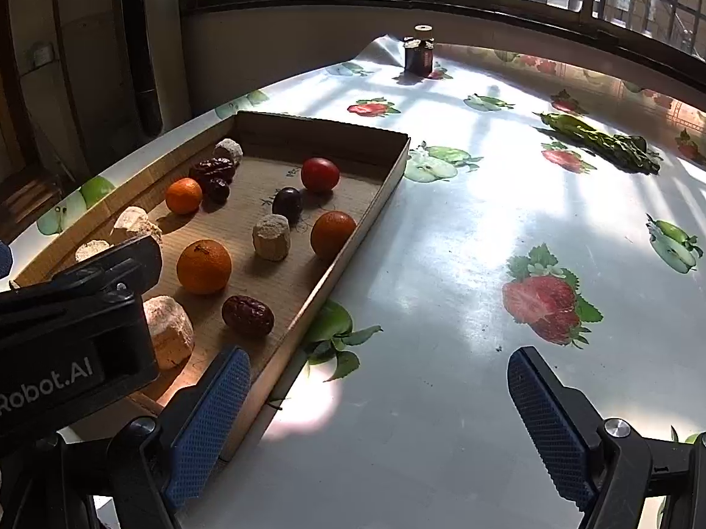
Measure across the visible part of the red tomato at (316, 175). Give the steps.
Real size ≈ 3.1 cm
Edge pixels: (301, 175), (339, 175)
Apparent size = 339 - 301 = 38 px
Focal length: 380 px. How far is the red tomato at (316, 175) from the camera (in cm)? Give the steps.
Distance = focal length · real size / apparent size = 380 · 3.1 / 38 = 31.0 cm
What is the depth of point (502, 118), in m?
0.490
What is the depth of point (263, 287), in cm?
22.5
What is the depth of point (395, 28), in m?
1.244
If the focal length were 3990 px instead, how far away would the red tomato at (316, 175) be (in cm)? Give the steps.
Distance = focal length · real size / apparent size = 3990 · 3.1 / 38 = 325.5 cm
